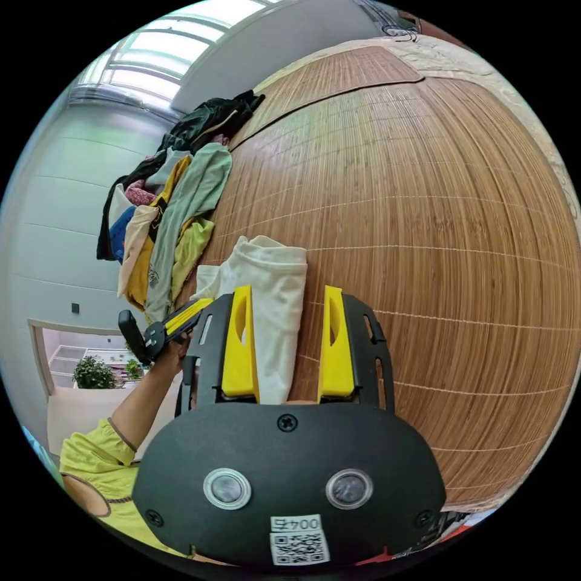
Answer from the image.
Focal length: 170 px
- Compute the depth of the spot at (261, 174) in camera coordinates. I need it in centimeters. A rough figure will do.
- 28 centimeters.
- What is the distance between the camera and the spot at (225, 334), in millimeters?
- 79 millimeters.
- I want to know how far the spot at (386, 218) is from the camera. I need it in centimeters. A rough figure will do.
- 15 centimeters.
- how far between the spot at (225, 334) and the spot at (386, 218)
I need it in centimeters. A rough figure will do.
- 17 centimeters.
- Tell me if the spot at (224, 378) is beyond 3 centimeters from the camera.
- Yes.
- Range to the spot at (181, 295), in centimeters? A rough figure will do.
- 46 centimeters.
